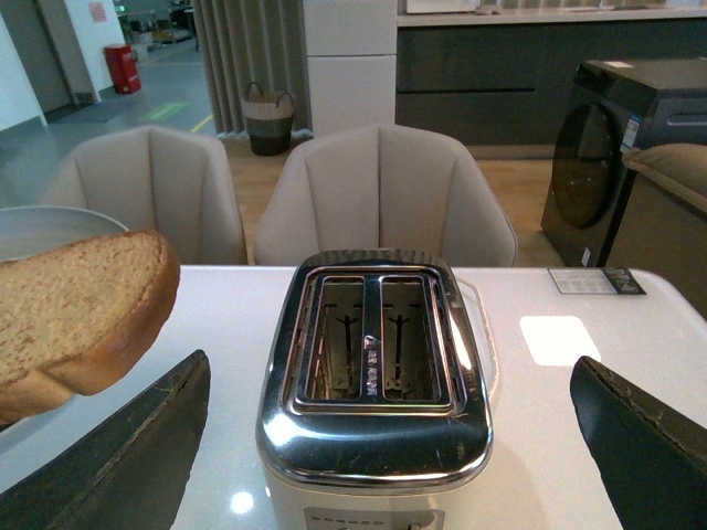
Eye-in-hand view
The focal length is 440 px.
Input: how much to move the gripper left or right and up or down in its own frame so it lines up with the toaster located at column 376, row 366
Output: right: 7 millimeters, then down: 142 millimeters
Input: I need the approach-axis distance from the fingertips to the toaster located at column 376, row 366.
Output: 157 millimeters
